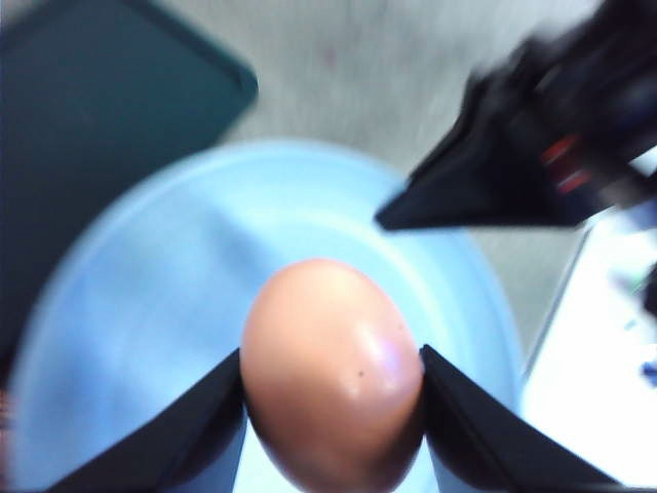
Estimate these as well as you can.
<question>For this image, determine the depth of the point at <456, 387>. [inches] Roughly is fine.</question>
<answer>Approximately 3 inches.</answer>
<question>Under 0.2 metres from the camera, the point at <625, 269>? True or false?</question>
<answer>False</answer>
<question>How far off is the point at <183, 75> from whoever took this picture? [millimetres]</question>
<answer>337 millimetres from the camera.</answer>
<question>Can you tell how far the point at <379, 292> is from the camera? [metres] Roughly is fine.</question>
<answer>0.10 metres.</answer>
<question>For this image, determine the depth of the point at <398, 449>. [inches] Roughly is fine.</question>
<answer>I'd say 3 inches.</answer>
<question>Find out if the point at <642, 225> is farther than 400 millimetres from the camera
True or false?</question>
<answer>False</answer>
